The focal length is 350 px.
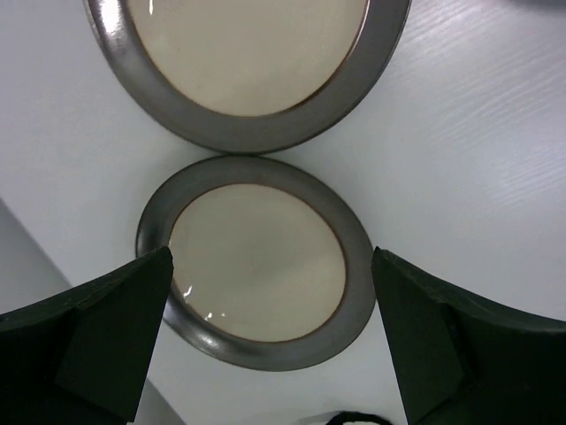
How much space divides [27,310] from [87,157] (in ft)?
0.93

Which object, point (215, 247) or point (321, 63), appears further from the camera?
point (215, 247)

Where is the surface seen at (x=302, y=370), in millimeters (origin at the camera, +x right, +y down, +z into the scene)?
(18, 172, 377)

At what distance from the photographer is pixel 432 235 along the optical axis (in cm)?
29.1

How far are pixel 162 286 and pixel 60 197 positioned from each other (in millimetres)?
280

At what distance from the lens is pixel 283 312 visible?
34.6 cm

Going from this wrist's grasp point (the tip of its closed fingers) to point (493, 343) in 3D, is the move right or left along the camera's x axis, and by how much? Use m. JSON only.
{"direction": "right", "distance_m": 0.045}

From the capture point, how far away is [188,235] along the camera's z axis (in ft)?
1.06

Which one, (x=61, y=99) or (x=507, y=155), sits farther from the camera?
(x=61, y=99)

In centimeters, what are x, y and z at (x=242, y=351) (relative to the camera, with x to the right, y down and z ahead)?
(-4.5, 14.1, 35.3)

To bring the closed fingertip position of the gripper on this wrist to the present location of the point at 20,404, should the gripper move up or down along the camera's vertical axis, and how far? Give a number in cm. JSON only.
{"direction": "down", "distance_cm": 1.9}

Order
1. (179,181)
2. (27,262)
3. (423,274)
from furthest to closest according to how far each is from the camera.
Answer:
(27,262) > (179,181) > (423,274)

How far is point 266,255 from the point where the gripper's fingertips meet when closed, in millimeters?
178

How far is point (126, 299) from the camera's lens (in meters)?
0.11

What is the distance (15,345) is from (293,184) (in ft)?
0.74

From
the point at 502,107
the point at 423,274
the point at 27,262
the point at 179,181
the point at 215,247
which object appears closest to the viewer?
the point at 423,274

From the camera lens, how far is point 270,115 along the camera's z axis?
261 millimetres

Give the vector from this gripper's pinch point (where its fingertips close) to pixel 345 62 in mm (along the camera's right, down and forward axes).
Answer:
(47, -121, 87)

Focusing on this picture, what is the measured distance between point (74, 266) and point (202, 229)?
0.17 meters

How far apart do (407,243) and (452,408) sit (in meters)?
0.23

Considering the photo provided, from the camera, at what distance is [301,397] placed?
0.40 meters

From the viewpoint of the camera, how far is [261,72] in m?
0.27

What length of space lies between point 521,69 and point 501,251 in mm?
141

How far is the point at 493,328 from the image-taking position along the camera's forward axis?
0.06 meters

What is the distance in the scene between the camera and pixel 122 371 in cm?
10.4

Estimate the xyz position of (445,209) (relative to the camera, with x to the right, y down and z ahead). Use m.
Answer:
(0.129, -0.003, 0.280)

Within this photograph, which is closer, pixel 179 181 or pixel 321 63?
pixel 321 63
